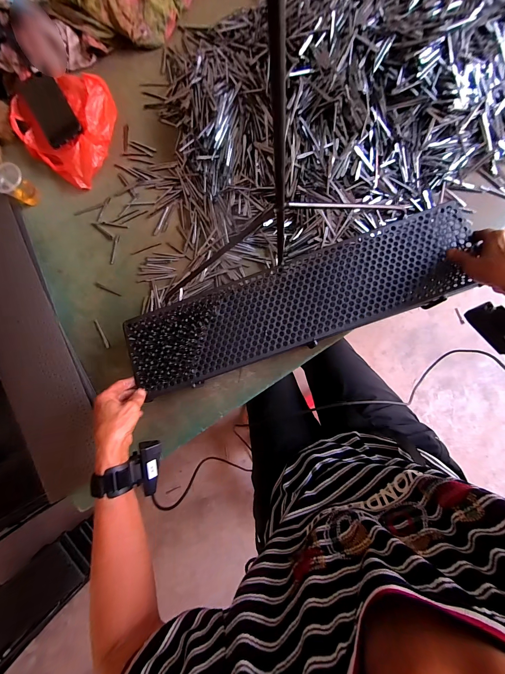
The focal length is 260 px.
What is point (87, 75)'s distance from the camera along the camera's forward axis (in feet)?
1.785

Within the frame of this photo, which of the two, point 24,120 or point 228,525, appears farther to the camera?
point 228,525

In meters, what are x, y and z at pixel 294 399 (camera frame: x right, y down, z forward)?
(0.083, 0.123, 0.523)

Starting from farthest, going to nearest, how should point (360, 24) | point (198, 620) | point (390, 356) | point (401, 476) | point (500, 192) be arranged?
point (390, 356), point (500, 192), point (360, 24), point (401, 476), point (198, 620)

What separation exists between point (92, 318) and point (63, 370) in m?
0.120

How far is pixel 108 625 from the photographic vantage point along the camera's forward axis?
0.906 ft

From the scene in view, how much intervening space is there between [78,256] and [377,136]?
2.070 ft

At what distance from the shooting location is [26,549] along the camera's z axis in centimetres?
115.3

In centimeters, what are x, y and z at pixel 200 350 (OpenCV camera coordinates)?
(-8.7, 2.2, 44.4)

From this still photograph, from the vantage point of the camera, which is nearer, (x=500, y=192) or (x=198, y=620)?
(x=198, y=620)

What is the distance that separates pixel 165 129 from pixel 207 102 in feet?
0.411

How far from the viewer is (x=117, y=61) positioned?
61.3 cm

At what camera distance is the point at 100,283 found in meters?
0.561

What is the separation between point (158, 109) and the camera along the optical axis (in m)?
0.590

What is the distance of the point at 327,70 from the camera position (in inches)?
17.33

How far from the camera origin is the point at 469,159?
1.590ft

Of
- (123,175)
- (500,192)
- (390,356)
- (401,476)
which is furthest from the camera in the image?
(390,356)

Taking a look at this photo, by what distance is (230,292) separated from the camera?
45.6 centimetres

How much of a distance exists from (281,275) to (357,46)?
1.302 ft

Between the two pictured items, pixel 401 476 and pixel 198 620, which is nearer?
pixel 198 620

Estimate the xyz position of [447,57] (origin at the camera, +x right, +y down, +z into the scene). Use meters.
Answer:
(0.316, -0.452, 0.428)

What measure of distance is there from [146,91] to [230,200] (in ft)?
1.157

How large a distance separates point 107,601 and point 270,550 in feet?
0.599
